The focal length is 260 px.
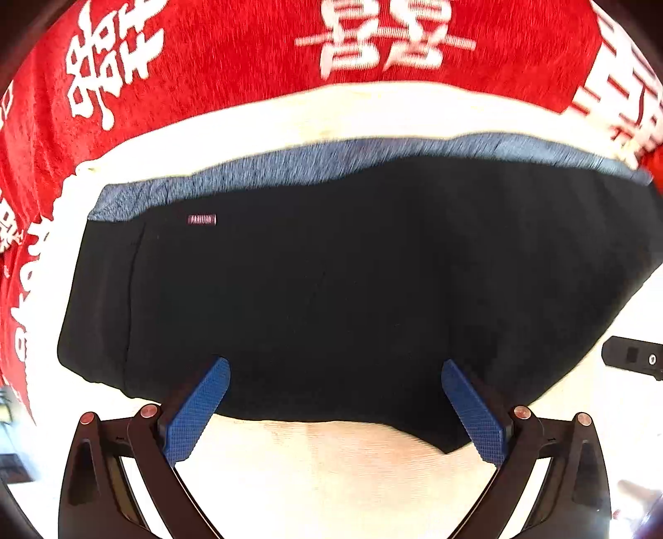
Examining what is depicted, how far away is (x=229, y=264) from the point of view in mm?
139

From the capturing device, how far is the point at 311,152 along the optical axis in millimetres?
143

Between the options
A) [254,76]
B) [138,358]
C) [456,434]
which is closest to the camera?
[456,434]

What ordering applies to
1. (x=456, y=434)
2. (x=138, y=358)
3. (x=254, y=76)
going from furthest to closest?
1. (x=254, y=76)
2. (x=138, y=358)
3. (x=456, y=434)

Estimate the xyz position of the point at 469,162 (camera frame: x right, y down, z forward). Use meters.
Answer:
(0.084, -0.074, 0.129)

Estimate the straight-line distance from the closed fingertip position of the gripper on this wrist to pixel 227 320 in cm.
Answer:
6.1

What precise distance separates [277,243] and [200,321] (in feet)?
0.216

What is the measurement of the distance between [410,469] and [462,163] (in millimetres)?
179

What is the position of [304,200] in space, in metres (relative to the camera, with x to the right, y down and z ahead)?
(-0.017, -0.047, 0.143)

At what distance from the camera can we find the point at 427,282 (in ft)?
0.410

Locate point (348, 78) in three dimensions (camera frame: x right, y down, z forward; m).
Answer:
(0.013, -0.174, 0.167)

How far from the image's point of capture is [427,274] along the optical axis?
0.125 metres

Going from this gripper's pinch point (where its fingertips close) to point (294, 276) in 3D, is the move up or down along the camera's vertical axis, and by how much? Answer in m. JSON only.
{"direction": "up", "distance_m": 0.038}

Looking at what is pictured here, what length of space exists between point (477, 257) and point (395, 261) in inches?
1.80

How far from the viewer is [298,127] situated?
17.7 centimetres

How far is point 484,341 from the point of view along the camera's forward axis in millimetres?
115

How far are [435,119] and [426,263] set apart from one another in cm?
13.3

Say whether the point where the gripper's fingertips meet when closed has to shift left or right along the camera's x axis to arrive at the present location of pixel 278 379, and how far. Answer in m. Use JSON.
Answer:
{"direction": "left", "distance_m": 0.028}

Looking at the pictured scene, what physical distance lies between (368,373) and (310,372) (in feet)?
0.093

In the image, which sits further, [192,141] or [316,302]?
[192,141]

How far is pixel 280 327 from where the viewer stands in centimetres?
13.0

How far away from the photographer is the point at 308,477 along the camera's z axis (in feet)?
0.352

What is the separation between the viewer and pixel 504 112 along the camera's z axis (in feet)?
0.506

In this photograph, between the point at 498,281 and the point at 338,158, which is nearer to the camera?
the point at 498,281

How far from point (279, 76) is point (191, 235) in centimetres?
15.9

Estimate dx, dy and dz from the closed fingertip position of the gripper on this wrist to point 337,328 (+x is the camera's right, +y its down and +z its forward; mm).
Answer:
(3, -12, -5)
